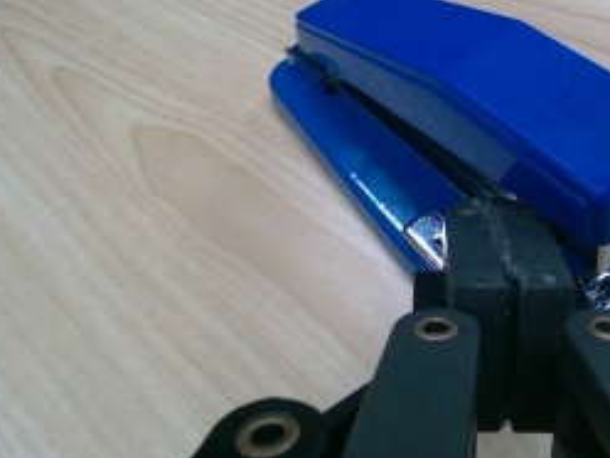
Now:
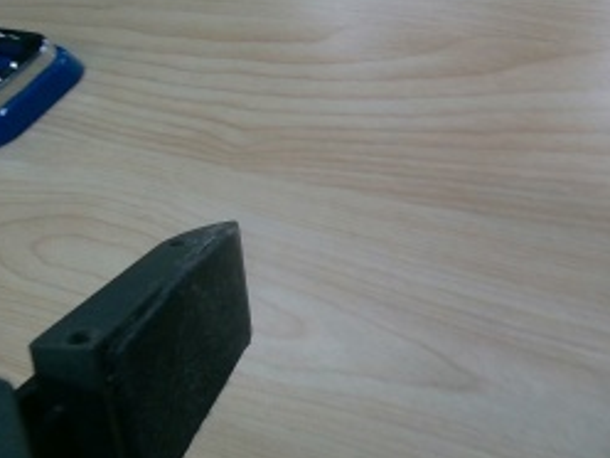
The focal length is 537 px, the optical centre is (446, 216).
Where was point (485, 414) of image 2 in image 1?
out of view
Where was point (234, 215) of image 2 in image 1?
out of view
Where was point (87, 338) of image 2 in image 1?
on the gripper
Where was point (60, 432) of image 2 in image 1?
on the gripper
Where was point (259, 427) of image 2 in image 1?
out of view
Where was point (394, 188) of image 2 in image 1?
out of view
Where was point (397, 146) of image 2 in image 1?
out of view
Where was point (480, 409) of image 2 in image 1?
out of view
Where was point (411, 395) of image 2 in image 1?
out of view
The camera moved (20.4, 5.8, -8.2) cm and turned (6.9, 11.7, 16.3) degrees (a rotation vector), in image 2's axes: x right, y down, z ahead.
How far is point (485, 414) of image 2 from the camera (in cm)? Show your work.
Same point in image 1: out of view, so can't triangulate
Depth ≈ 12.5 cm
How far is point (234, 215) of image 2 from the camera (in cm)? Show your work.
Same point in image 1: out of view, so can't triangulate
Depth ≈ 17.2 cm
